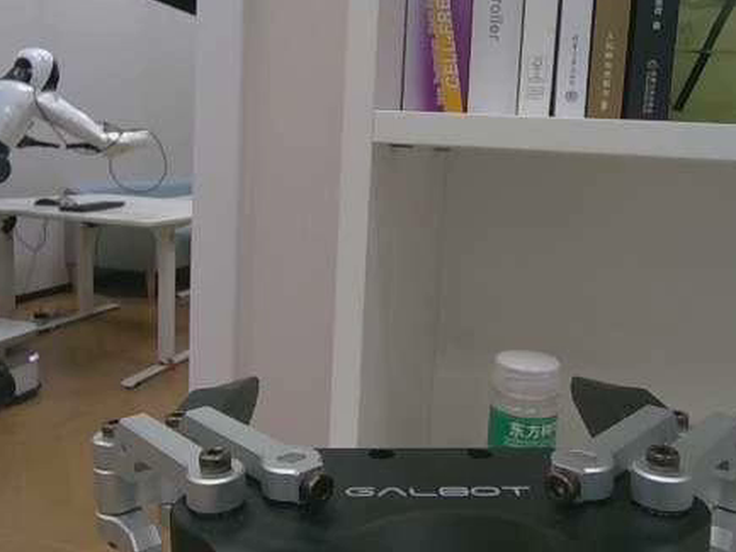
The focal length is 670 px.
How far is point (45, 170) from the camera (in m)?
3.91
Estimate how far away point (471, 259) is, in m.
0.61
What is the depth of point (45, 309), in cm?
378.1
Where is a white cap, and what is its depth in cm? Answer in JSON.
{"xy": [524, 372], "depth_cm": 38.8}
